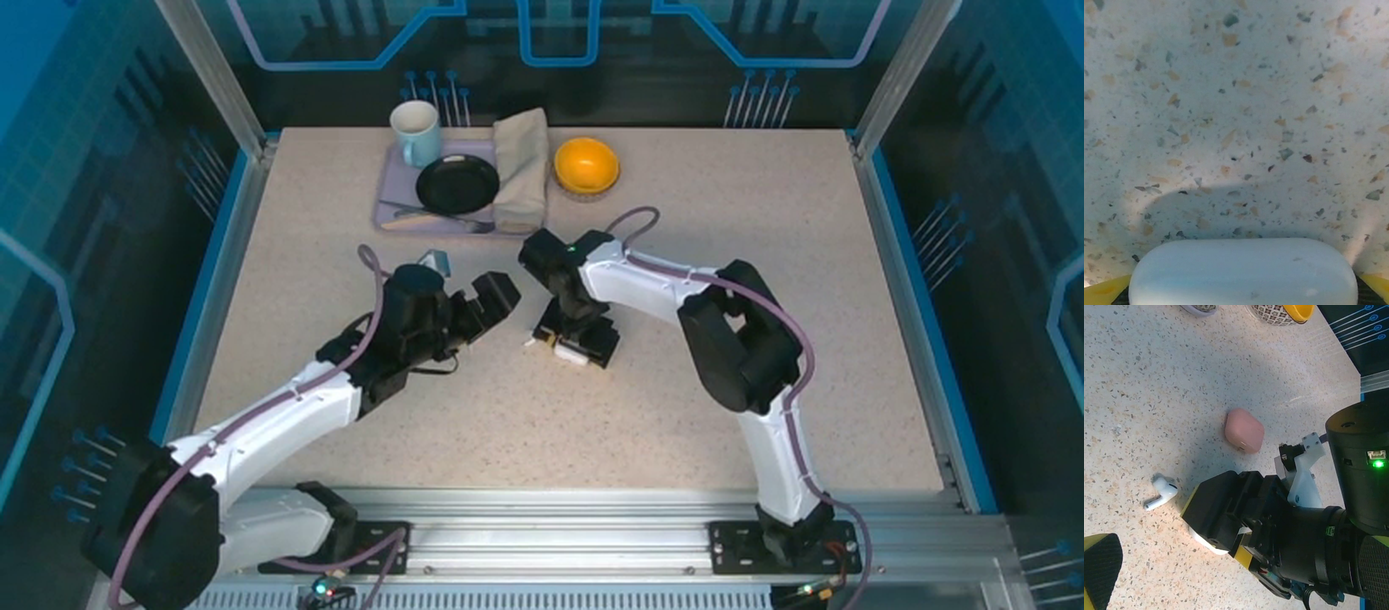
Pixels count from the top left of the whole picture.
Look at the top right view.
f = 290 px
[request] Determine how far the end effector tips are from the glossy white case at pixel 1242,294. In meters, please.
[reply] 0.023
